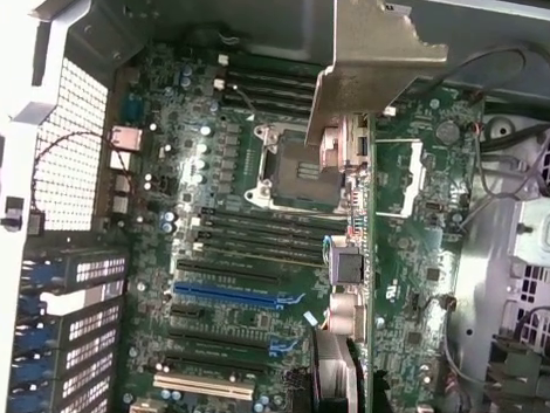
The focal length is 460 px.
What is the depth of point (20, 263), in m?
0.252
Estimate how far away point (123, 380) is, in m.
0.408
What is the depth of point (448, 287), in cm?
40.8
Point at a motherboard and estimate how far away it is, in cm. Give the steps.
Location: (253, 236)
Edge pixels: (121, 227), (456, 266)
Size in the image = √((456 − 121)² + (266 − 227)²) = 337 px
Physical size ≈ 29.4 cm
Distance = focal length × physical size ÷ size in the image = 460 × 29.4 ÷ 337 = 40.1 cm
